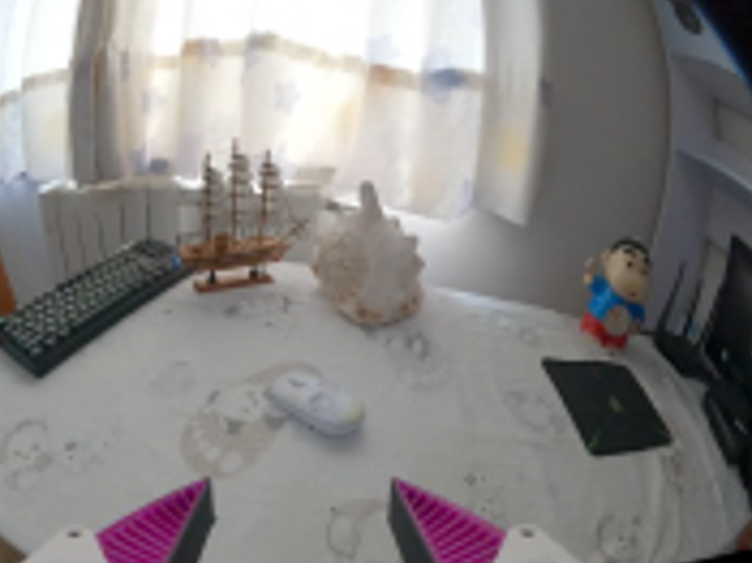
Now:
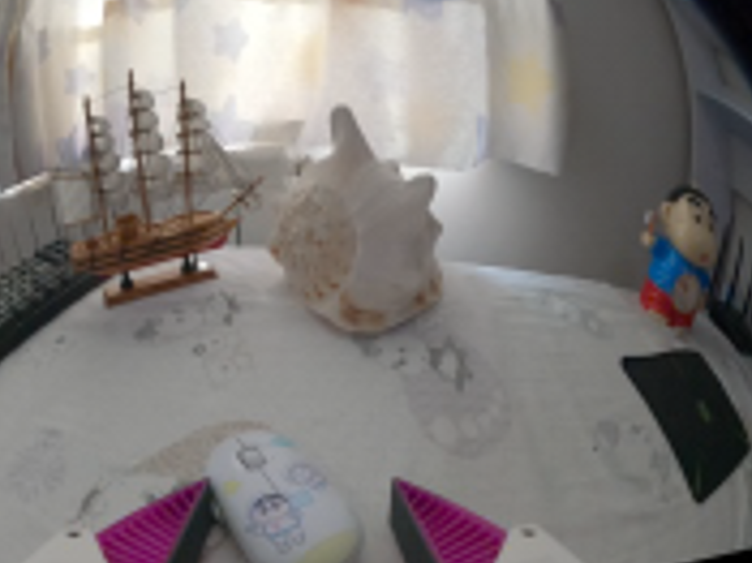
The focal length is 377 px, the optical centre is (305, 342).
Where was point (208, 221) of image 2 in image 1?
[272, 244]
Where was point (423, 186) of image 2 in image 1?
[411, 241]
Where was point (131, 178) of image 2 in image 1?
[229, 211]
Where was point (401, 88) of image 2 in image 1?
[411, 154]
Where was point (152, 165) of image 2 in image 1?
[243, 205]
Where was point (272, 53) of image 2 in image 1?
[317, 111]
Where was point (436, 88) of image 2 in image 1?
[436, 158]
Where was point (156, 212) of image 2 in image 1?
[238, 233]
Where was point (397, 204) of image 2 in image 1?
[395, 249]
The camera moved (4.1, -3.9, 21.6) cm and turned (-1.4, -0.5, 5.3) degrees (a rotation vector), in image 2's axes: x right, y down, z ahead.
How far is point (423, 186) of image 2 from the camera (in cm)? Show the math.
In image 1: (411, 241)
Lens distortion: too large to triangulate
Estimated depth ≈ 27.8 cm
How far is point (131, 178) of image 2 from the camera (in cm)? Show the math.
In image 1: (229, 211)
Lens distortion: too large to triangulate
Estimated depth ≈ 31.8 cm
